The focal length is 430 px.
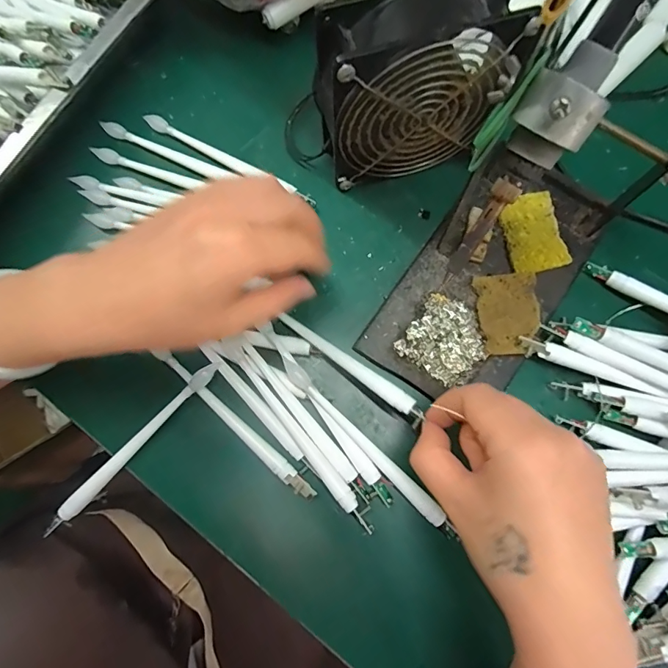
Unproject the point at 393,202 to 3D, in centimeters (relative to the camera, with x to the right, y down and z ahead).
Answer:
(4.6, -10.2, 33.5)

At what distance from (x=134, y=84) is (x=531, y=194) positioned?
0.33 metres

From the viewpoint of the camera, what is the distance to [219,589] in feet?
1.26

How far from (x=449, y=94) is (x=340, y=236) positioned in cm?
11.7

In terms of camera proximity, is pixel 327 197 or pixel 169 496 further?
pixel 327 197

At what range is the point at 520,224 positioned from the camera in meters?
0.31

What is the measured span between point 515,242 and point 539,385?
0.334 feet

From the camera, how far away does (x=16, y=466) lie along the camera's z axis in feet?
2.33

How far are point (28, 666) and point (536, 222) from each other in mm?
384

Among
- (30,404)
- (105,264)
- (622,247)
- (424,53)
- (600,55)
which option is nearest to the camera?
(600,55)

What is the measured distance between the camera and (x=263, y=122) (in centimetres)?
35.0

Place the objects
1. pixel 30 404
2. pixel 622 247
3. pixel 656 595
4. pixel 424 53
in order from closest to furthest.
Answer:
pixel 424 53 < pixel 656 595 < pixel 622 247 < pixel 30 404

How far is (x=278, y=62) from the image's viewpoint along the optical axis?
0.35 metres

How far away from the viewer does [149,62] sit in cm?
36.8

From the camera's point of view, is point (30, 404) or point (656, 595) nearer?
point (656, 595)

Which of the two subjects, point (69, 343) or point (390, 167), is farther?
point (390, 167)

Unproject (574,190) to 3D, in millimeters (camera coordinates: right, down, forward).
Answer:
(176, -105, 317)

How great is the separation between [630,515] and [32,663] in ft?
1.08

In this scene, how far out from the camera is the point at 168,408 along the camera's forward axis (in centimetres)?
28.8

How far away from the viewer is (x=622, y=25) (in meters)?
0.16

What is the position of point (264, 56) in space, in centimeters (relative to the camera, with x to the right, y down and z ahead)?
(-5.7, -23.0, 35.8)

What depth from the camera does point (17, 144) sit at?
0.30m

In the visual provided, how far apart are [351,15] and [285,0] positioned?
131mm
